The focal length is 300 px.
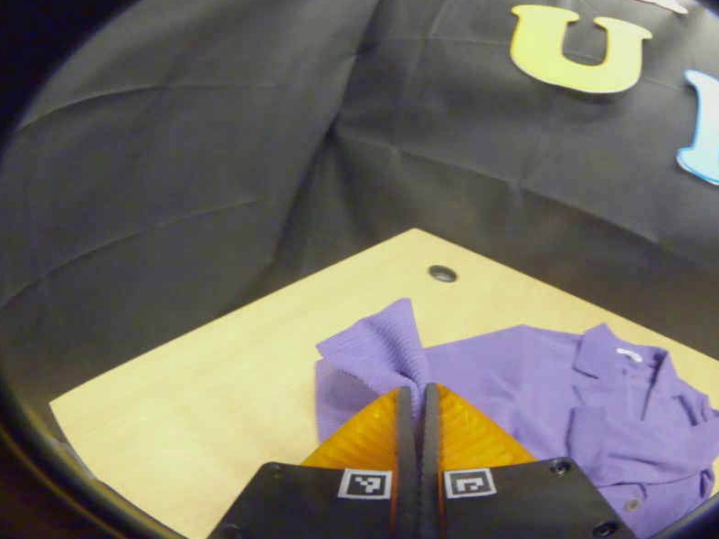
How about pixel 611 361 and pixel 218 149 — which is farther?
pixel 218 149

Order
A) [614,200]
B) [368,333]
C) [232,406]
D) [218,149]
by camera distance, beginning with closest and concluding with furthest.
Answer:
[368,333] → [232,406] → [614,200] → [218,149]

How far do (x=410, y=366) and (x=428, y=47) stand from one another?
92.3 cm

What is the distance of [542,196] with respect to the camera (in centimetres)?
54.1

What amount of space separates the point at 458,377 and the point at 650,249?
52.6 centimetres

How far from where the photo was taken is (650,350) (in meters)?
0.323

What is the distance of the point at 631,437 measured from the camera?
17.0cm

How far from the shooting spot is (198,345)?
0.314 meters

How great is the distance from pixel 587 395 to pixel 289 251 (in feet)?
3.496

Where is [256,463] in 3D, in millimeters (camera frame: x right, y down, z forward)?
(-105, 194, 195)

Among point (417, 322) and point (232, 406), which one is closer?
point (232, 406)

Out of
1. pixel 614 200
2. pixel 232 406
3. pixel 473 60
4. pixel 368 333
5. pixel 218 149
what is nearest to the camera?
pixel 368 333

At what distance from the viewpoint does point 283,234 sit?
1062 millimetres

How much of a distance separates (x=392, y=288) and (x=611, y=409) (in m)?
0.407

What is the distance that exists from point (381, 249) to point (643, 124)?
2.245 feet

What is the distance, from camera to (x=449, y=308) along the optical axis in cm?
45.2

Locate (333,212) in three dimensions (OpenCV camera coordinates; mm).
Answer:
(-98, -233, 1042)

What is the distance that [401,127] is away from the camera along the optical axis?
74.9 cm

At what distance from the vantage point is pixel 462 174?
2.185 feet

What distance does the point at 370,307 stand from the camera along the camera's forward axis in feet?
1.420

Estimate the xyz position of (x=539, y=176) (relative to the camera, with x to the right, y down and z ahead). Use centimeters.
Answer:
(39.3, -24.1, 53.2)

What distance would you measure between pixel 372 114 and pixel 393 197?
32.3cm

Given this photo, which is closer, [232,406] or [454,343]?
[232,406]
